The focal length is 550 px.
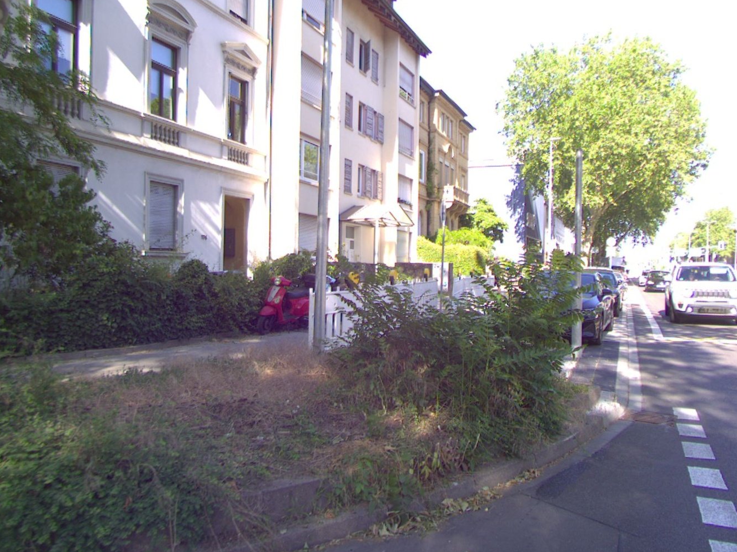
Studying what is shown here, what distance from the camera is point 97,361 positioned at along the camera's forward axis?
24.9 ft

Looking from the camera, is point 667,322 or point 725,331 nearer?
point 725,331

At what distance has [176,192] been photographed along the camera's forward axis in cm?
1522

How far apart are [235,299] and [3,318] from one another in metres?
4.06

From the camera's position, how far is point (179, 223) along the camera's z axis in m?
15.3

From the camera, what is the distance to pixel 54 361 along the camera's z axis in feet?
24.4

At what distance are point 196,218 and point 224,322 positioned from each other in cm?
638

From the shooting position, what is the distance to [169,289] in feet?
29.5

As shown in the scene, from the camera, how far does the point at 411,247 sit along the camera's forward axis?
3044 centimetres

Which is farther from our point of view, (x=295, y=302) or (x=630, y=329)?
(x=630, y=329)

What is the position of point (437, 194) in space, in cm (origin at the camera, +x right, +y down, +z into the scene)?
(434, -504, 3538)

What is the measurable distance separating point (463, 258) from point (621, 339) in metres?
17.6

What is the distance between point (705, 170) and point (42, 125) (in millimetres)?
47426

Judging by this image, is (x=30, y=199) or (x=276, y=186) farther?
(x=276, y=186)

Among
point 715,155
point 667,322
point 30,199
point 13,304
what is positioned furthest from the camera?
point 715,155

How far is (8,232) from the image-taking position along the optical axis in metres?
8.87

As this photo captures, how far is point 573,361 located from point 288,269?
250 inches

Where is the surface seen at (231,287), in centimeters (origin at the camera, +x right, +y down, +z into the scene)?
(-264, 21, 1044)

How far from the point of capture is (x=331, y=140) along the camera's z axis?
8.03m

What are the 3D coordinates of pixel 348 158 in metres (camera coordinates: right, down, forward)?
(-0.92, -5.05, 24.43)

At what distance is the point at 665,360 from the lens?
370 inches

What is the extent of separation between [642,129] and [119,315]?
40226 mm

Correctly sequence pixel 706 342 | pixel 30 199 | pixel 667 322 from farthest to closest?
pixel 667 322, pixel 706 342, pixel 30 199
